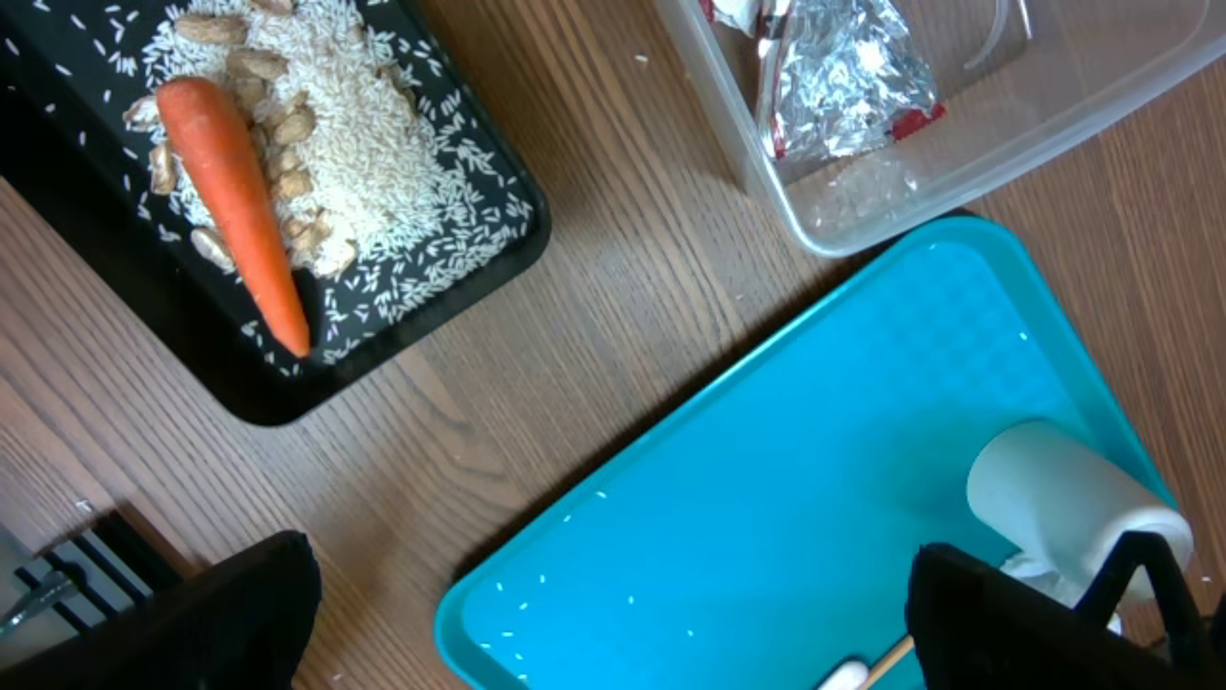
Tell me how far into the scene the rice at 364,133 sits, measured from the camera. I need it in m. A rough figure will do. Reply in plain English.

Roughly 0.29 metres from the viewpoint.

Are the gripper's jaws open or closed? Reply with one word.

Open

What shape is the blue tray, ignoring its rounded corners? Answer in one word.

Rectangular

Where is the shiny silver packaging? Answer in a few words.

In the clear plastic container

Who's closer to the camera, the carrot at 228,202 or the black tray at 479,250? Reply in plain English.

That's the carrot.

